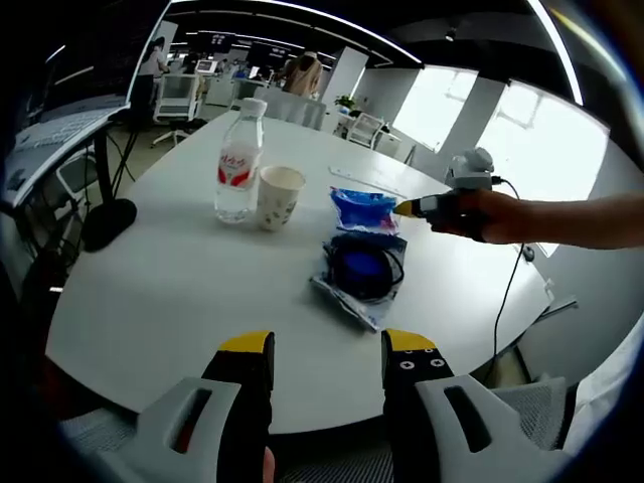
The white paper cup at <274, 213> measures 5.2 centimetres across.
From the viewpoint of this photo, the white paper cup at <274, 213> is 28.2 centimetres away.
